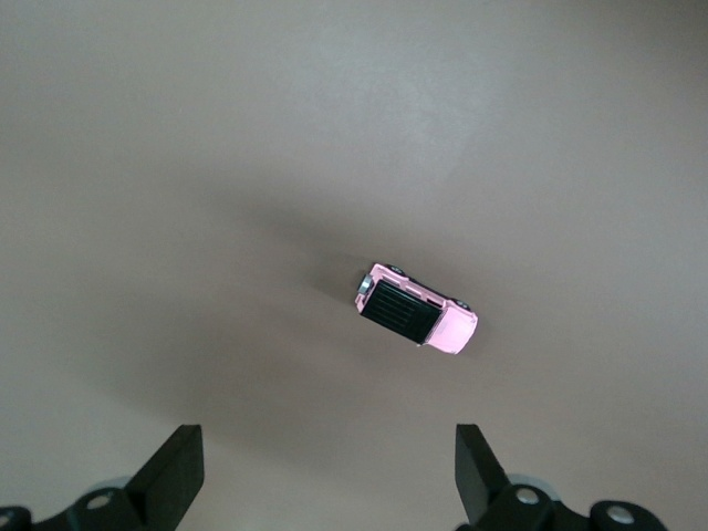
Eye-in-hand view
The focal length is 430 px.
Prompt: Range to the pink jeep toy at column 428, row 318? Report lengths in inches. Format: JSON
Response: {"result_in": 16.6}

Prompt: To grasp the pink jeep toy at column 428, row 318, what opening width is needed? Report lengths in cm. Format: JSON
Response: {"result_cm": 5.3}

